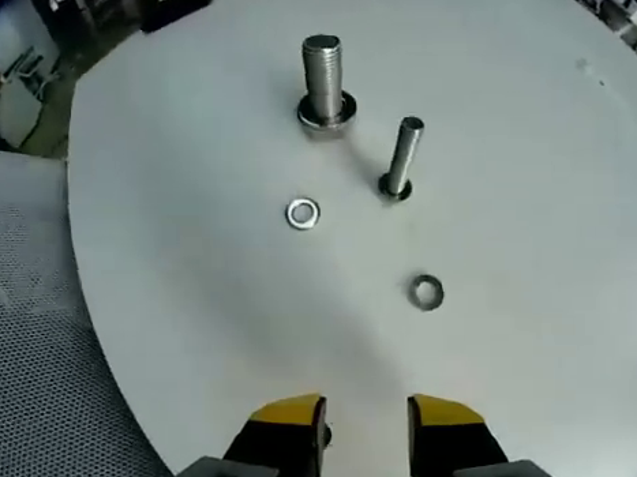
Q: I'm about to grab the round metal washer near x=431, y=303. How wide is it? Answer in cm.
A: 2 centimetres.
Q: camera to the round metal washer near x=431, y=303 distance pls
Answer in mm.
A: 146 millimetres.
